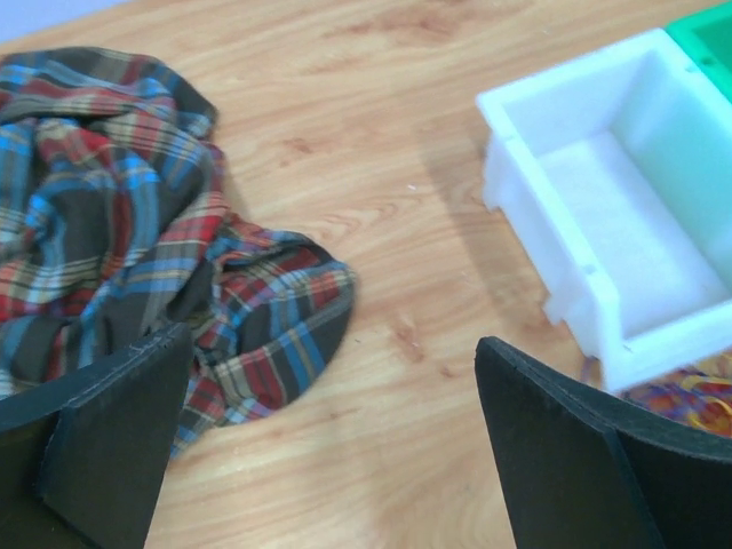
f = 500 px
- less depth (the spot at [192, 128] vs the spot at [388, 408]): spot at [388, 408]
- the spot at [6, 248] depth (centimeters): 29.1
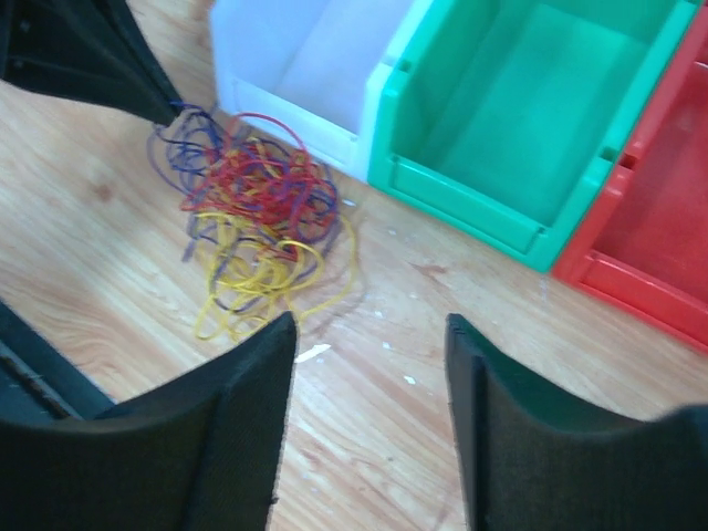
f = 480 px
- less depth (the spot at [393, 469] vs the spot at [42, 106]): spot at [393, 469]
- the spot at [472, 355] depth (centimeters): 10.5
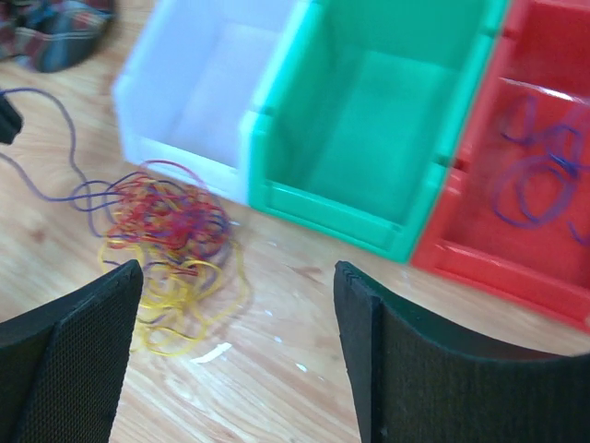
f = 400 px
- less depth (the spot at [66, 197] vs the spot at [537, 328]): spot at [537, 328]
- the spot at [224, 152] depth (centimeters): 34.8
